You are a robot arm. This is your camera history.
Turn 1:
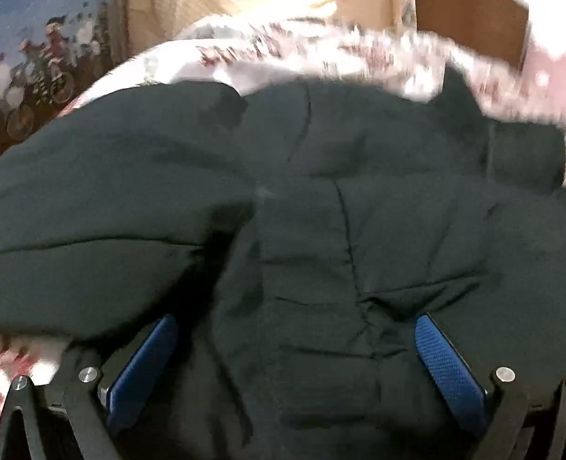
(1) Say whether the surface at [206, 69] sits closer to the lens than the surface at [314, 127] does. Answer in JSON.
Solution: {"estimate": false}
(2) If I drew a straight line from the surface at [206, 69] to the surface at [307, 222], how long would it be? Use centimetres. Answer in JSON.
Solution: {"estimate_cm": 26.9}
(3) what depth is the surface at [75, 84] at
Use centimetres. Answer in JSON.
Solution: {"estimate_cm": 60.7}
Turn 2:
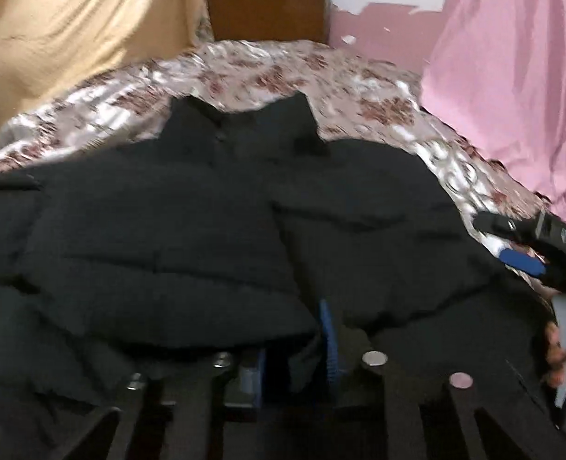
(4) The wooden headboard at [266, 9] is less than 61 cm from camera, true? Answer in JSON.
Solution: {"estimate": false}
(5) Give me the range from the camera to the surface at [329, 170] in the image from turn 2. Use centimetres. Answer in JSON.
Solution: {"estimate_cm": 33.0}
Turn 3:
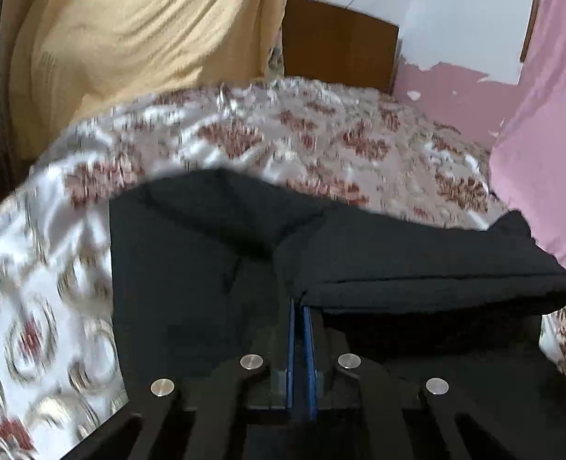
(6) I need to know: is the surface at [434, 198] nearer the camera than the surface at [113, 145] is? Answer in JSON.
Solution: {"estimate": false}
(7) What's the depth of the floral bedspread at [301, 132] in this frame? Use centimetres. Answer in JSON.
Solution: {"estimate_cm": 63.2}
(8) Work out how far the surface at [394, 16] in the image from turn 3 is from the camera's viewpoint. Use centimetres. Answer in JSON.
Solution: {"estimate_cm": 129.4}
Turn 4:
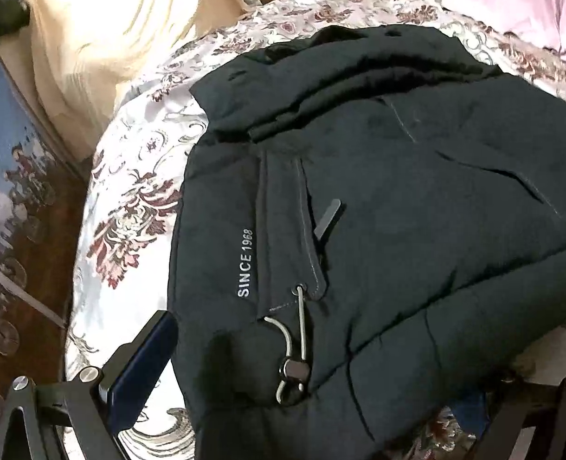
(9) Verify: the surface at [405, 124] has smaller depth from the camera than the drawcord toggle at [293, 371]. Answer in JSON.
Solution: {"estimate": false}
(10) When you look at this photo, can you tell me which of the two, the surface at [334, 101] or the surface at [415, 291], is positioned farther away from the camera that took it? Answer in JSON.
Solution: {"estimate": "surface at [334, 101]"}
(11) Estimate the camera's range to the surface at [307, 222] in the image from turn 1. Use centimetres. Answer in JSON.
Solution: {"estimate_cm": 12.7}
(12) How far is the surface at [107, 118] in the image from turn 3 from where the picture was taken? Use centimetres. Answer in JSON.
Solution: {"estimate_cm": 45.7}
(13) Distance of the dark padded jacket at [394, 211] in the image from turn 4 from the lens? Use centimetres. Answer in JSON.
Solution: {"estimate_cm": 17.3}
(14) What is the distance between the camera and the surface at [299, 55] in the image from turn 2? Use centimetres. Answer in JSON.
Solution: {"estimate_cm": 89.9}
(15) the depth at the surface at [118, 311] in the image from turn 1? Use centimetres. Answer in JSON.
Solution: {"estimate_cm": 9.6}
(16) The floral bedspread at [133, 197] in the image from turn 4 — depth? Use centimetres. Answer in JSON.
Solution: {"estimate_cm": 31.9}
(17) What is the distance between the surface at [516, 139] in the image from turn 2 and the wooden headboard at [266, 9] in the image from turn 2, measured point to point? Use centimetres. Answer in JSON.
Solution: {"estimate_cm": 140.2}
